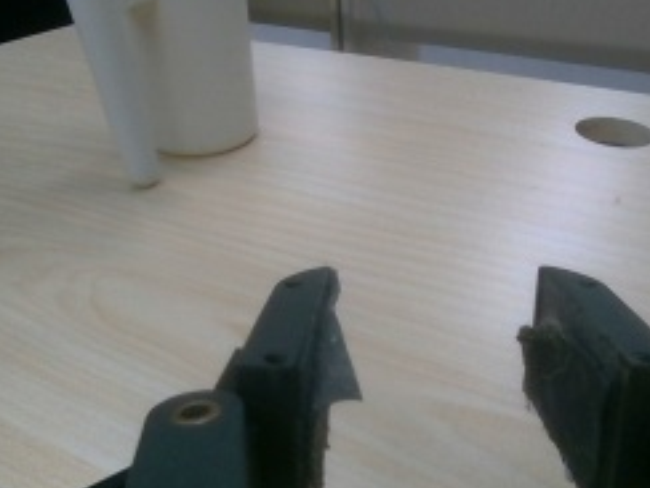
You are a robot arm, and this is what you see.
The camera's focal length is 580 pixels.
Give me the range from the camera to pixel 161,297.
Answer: about 24.6 centimetres
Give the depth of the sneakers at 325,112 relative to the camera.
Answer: not in frame
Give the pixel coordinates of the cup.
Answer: 185,46
